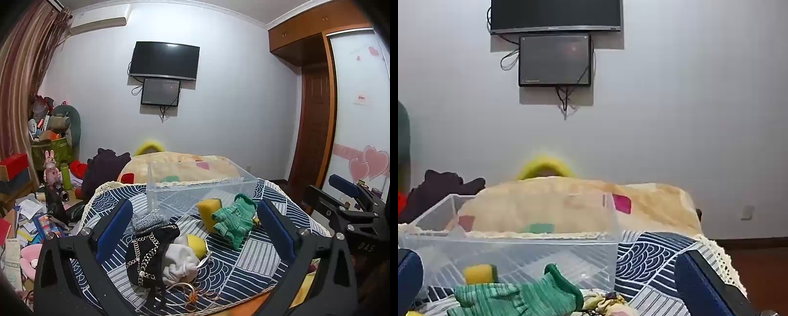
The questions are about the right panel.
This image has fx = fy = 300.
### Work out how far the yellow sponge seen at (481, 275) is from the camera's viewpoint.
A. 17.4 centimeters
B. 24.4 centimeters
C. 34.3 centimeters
B

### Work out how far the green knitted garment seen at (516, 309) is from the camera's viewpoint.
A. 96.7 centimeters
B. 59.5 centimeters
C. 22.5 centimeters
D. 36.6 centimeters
C

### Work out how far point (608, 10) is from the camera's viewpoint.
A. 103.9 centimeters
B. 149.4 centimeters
B

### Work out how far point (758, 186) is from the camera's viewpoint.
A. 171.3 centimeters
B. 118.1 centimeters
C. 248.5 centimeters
A

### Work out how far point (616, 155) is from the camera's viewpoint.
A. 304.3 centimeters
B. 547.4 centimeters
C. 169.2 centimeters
C

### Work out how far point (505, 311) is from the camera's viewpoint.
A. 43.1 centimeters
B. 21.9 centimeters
B

